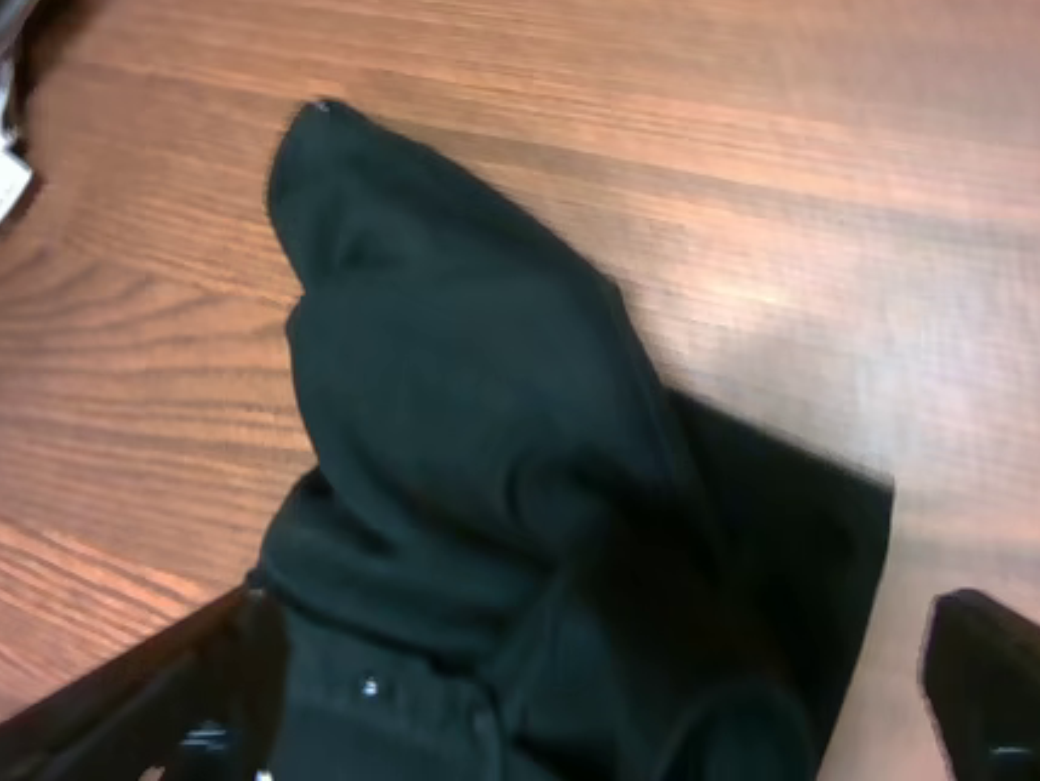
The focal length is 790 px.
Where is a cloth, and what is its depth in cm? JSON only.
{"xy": [570, 573], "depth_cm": 24.1}
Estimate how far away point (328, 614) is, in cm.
26.0
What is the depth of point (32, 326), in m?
0.359
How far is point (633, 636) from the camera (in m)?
0.230
